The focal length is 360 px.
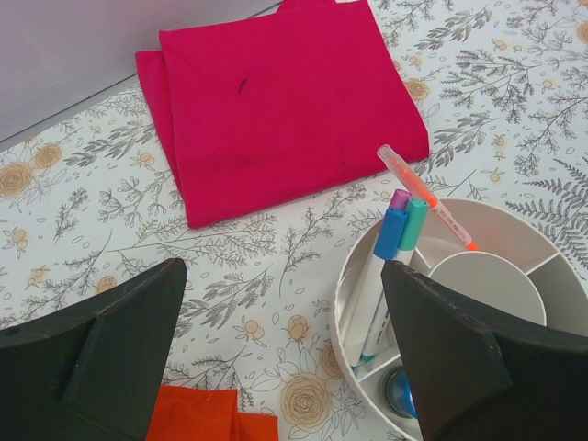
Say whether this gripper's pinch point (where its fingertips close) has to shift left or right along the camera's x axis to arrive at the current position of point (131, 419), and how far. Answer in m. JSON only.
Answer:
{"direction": "left", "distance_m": 0.042}

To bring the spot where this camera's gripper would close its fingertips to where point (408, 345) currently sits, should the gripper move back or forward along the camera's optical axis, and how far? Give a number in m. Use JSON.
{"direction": "back", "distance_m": 0.029}

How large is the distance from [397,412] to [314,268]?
132 millimetres

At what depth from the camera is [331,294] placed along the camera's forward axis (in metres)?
0.307

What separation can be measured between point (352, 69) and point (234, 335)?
28.6 centimetres

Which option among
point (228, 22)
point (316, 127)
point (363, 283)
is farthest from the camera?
point (228, 22)

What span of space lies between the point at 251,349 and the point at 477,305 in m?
0.229

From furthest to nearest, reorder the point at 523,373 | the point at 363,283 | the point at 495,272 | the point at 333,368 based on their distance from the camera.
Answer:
1. the point at 333,368
2. the point at 363,283
3. the point at 495,272
4. the point at 523,373

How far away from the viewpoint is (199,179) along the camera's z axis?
330 mm

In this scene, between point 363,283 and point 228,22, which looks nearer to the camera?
point 363,283

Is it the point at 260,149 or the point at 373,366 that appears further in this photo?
the point at 260,149

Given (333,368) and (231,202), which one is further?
(231,202)

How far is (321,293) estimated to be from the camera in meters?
0.308

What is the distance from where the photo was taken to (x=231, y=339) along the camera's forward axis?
29.7 centimetres

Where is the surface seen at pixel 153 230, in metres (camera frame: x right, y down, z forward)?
(-0.124, 0.006, 0.335)

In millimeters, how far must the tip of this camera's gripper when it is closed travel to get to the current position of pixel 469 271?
116

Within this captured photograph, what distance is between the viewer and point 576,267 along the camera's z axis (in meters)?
0.307

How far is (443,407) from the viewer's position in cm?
9.4

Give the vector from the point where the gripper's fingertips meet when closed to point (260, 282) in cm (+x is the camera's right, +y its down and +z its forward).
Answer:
(-2.1, 3.3, 16.4)

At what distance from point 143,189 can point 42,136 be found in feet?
0.451

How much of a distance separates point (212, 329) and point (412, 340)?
0.217 metres

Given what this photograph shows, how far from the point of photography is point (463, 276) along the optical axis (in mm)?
204

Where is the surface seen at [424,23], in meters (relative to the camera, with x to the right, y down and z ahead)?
(0.160, -0.233, 0.414)

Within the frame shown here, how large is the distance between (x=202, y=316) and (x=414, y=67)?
338mm

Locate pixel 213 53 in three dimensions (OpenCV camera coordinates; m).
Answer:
(-0.077, -0.179, 0.377)

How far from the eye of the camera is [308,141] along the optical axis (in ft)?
1.122

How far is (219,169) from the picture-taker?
13.11 inches
